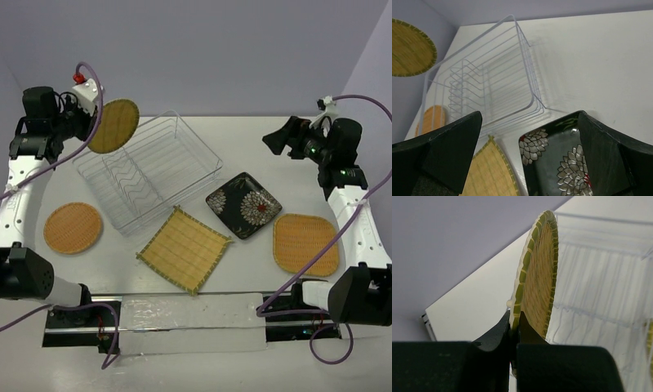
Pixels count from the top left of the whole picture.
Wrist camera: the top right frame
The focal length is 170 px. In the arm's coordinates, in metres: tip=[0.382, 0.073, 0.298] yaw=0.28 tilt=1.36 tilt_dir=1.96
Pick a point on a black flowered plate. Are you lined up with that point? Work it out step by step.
Black flowered plate: at (562, 166)
Spot straight below the gripper: (595, 153)
Offset right in the picture: about -0.073 m
Offset up in the picture: about -0.023 m
Picture right, in the arm's axes = (cos(yaw), sin(yaw)) = (cos(0.28), sin(0.28)) = (0.961, 0.276)
Picture up, in the arm's axes = (-sin(yaw), cos(yaw)) = (-0.276, 0.961)
Move = offset right * picture right + offset up * picture up = -0.073 * (0.961, 0.276) + (-0.023) * (-0.276, 0.961) = (-0.064, -0.042) m
Goal = tip + move = (0.382, 0.073) + (-0.064, -0.042) = (0.318, 0.031) m
Length of the move = sqrt((-0.064)^2 + (-0.042)^2) = 0.077 m
Lined up (within 0.02 m)? 0.077 >= 0.02, so no
